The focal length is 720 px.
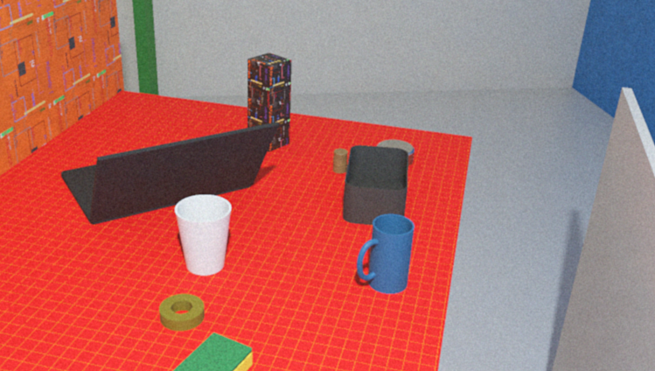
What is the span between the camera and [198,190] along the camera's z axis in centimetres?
139.8

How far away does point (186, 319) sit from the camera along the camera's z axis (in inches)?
42.20

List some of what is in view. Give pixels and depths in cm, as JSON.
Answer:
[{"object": "cylinder", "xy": [340, 161], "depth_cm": 154.6}, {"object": "laptop", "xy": [169, 173], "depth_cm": 129.6}, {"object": "bin", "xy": [375, 175], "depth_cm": 153.5}, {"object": "cup", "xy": [204, 234], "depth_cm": 115.8}]

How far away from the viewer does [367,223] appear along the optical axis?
1.375 metres

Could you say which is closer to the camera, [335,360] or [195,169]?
[335,360]

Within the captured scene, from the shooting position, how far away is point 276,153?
1.636 metres

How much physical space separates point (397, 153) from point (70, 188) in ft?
2.178

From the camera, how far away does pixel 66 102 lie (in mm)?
1686

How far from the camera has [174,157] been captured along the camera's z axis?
1.258 m

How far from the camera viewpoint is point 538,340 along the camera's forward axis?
2577mm

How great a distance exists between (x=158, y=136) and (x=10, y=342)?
0.741 m

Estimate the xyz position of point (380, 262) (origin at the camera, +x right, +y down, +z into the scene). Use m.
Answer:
(0.085, 0.124, 1.163)

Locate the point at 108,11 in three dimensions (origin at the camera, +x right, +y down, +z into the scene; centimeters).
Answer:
(-55.1, -43.8, 181.1)

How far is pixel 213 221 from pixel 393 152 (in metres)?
0.495

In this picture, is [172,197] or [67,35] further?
[67,35]

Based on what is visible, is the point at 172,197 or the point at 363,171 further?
the point at 363,171

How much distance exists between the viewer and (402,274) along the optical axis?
1.174 metres

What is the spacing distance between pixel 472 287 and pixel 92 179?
70.16 inches
